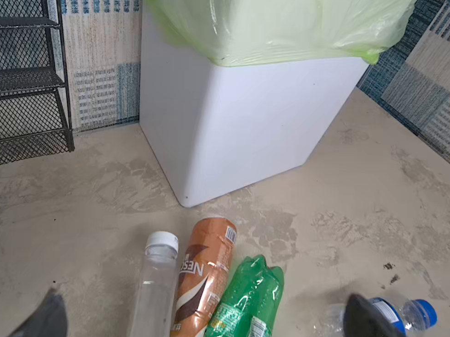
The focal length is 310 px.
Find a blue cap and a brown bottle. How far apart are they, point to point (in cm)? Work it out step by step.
Blue cap: at (428, 307), depth ≈ 39.1 cm
Brown bottle: at (201, 273), depth ≈ 35.0 cm
Gap across the image ≈ 29.5 cm
Depth gap = 39.1 - 35.0 = 4.1 cm
Straight-line distance = sqrt(gap across the image^2 + depth gap^2) = sqrt(29.5^2 + 4.1^2) = 29.8 cm
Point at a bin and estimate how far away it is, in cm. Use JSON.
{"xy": [272, 12], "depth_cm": 27.7}
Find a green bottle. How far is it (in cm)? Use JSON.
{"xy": [241, 325], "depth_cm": 34.3}
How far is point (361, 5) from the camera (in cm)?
33.3
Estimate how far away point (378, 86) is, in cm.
86.1
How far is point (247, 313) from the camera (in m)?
0.349
